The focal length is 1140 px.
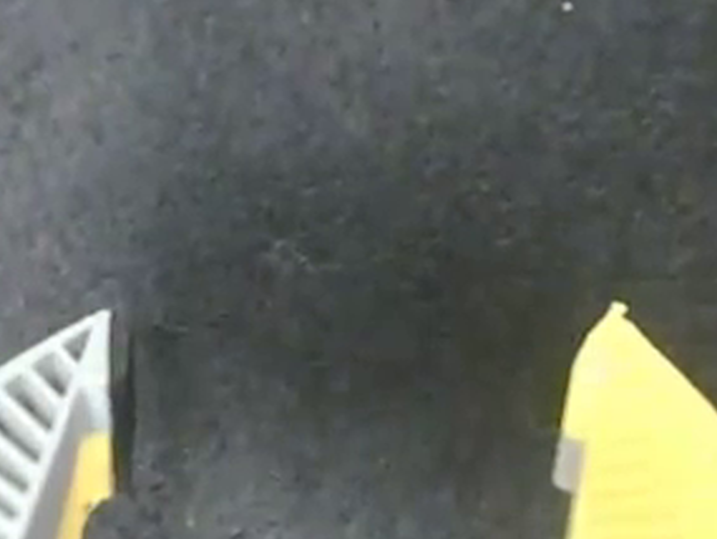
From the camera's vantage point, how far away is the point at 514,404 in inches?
5.34

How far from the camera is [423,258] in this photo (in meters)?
0.13

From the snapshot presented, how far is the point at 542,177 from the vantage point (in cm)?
12.6

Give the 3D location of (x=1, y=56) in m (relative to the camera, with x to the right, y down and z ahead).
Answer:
(-0.037, -0.022, 0.114)

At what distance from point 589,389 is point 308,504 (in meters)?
0.04

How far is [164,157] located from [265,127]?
0.037ft

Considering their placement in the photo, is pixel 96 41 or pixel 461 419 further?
pixel 461 419

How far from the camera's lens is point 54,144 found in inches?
4.66

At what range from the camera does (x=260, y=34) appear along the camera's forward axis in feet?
0.38

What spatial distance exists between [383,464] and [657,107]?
0.164 feet

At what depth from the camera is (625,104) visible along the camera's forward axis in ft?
0.41

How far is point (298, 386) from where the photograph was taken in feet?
0.43

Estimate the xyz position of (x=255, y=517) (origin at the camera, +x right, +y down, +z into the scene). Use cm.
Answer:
(-1.2, 2.9, 13.7)

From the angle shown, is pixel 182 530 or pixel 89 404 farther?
pixel 182 530

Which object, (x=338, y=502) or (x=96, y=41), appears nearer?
(x=96, y=41)

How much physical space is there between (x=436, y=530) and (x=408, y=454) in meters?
0.01

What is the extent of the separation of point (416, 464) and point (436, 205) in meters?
0.03

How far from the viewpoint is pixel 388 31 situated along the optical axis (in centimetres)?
11.8

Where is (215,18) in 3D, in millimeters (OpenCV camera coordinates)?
(-15, -26, 116)

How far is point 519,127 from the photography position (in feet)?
0.41
